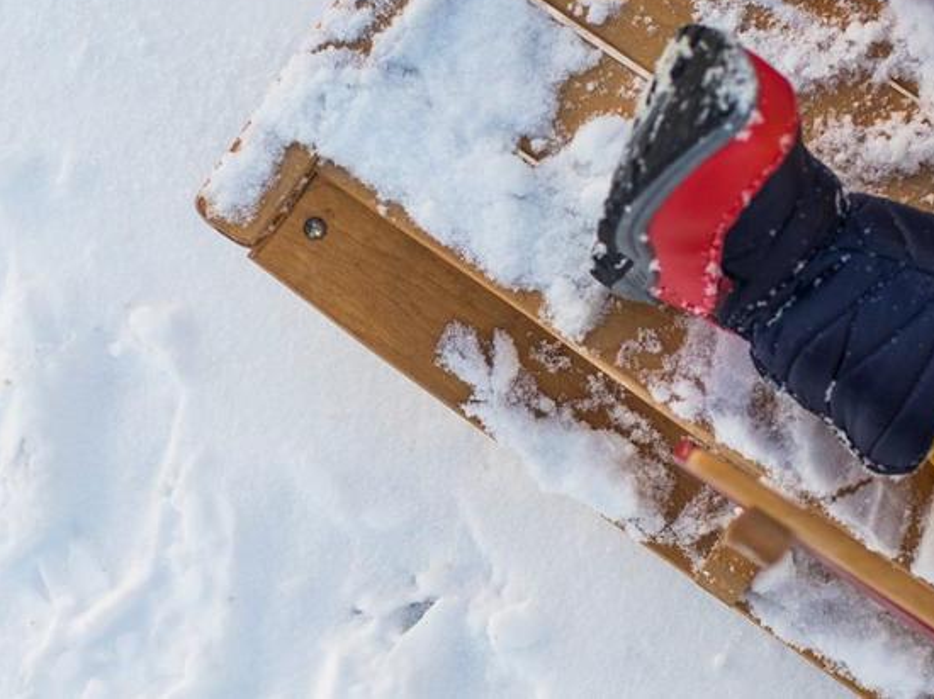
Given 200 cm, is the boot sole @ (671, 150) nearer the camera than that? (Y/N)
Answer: Y
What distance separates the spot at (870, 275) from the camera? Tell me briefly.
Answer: The camera sees the spot at (870, 275) at a depth of 95.7 cm.
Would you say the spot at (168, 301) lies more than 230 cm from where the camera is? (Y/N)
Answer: N
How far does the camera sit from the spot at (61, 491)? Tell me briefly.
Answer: The spot at (61, 491) lies at roughly 121.5 cm from the camera.
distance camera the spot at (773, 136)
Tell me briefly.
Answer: In this image, the depth of the spot at (773, 136) is roughly 90.8 cm.
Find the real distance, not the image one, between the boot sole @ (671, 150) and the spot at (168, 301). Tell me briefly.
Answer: A string stretched from the boot sole @ (671, 150) to the spot at (168, 301) would measure 49.7 cm.
